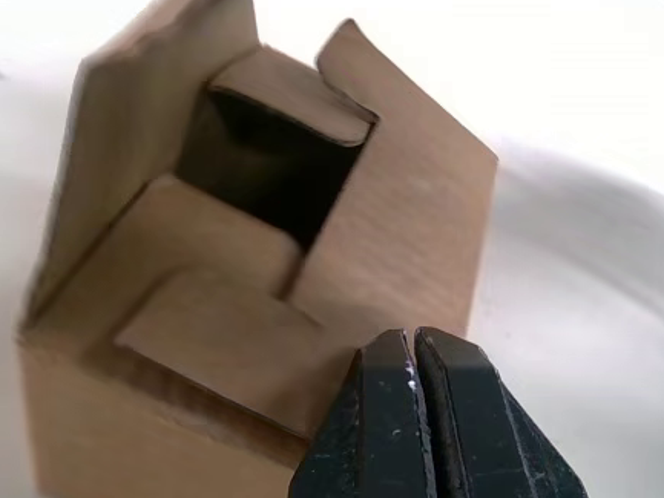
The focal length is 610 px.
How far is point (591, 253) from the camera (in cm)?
25.2
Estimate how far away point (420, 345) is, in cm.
9.1
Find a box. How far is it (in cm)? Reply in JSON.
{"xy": [155, 310], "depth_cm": 9.0}
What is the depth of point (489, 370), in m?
0.075
